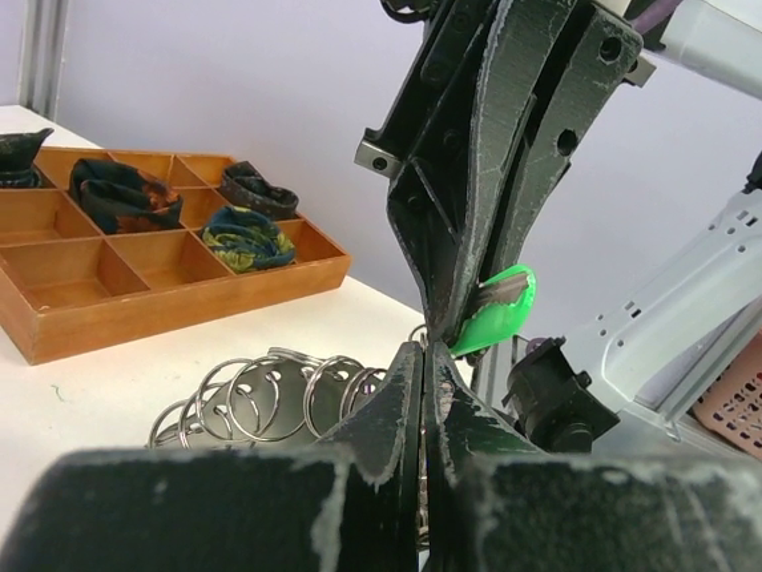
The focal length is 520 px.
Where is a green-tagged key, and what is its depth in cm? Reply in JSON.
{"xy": [494, 317], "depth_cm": 14.5}
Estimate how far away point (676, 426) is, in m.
0.76
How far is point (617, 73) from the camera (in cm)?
17.2
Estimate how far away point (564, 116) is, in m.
0.17
